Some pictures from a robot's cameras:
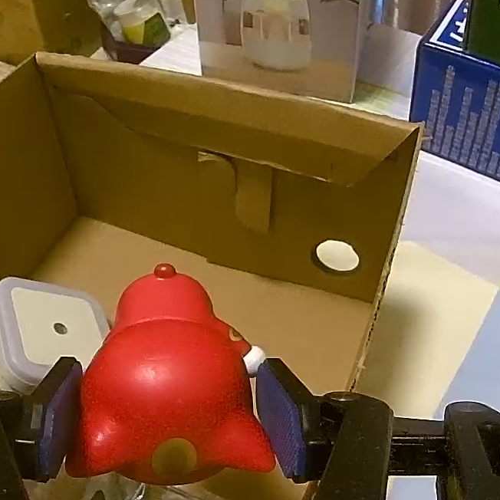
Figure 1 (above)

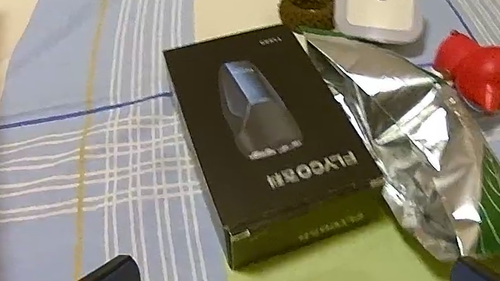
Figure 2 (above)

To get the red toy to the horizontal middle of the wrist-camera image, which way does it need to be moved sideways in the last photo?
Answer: Left
